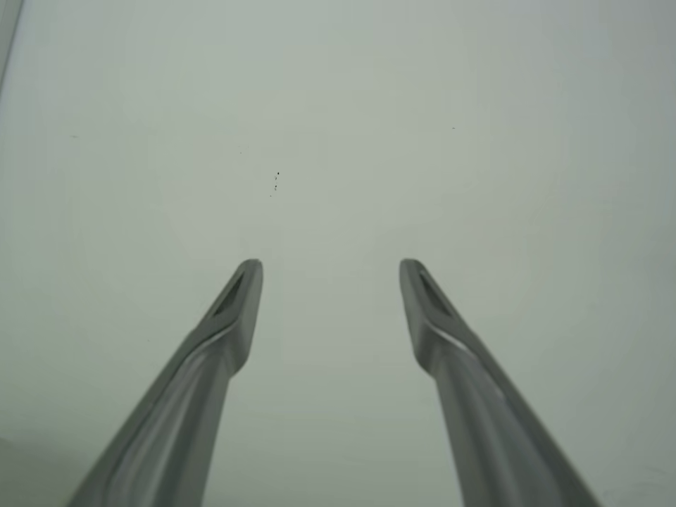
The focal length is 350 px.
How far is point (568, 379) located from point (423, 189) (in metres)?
0.367

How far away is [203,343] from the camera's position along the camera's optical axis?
2.92 inches

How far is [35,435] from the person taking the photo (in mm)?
677

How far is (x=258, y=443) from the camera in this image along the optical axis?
59.2cm

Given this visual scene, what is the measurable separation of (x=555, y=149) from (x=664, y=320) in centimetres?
30.2

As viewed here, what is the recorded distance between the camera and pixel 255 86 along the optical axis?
63.9 centimetres

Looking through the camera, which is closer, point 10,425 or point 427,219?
point 427,219

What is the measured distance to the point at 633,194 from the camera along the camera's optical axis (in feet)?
1.693

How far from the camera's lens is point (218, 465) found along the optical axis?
0.578 metres

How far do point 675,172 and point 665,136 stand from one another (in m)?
0.058

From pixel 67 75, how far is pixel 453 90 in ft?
2.717

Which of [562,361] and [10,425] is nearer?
[562,361]

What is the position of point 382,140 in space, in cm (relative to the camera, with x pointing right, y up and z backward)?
(7.7, 19.6, -59.0)

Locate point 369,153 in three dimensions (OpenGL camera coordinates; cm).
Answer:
(5.4, 17.4, -59.4)

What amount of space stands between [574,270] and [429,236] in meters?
0.222

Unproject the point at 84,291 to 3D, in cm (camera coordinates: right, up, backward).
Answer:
(-52.6, -7.9, -68.2)

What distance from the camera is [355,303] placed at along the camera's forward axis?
584 millimetres

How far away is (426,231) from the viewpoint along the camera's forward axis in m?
0.571

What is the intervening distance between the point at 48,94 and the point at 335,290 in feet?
2.617

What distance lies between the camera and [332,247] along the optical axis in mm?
598

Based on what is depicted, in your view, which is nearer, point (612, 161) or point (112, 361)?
point (612, 161)
